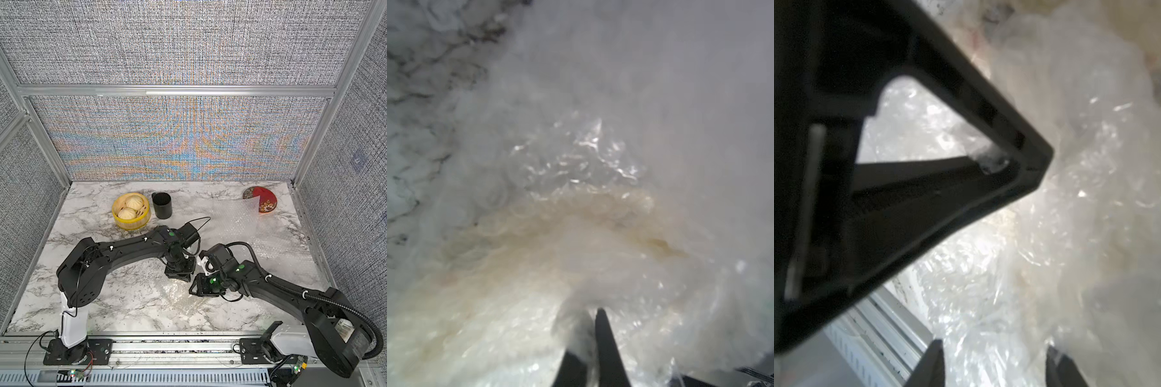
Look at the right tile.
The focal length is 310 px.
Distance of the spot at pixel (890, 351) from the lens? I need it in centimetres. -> Somewhere near 28.6 centimetres.
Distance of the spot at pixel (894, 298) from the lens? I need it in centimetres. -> 25.6 centimetres.
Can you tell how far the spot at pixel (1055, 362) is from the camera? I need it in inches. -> About 3.2 inches from the camera.
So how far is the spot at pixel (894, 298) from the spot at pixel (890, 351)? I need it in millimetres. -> Approximately 62 millimetres.
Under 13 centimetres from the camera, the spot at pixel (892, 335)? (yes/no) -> No.
